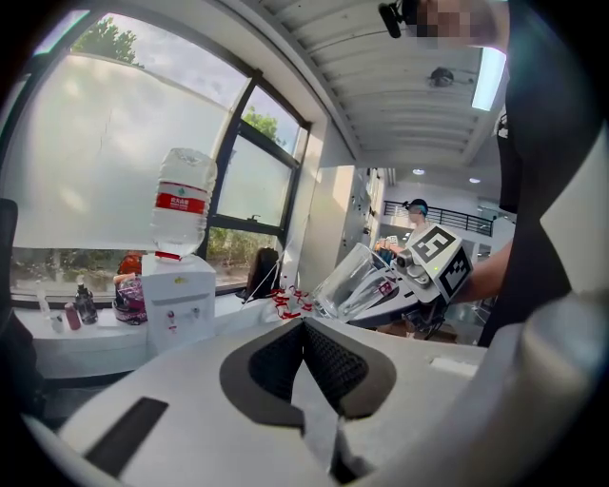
Pixel [282, 131] vs the point at [356, 281]: is the first one nearer the camera?
Answer:
No
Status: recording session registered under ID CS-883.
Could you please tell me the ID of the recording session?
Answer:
The recording session ID is CS-883.
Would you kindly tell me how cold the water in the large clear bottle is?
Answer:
I'm sorry, but I can't tell the water's temperature from a photo.
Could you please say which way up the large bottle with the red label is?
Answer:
Upside down
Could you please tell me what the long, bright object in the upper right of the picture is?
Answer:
A ceiling light
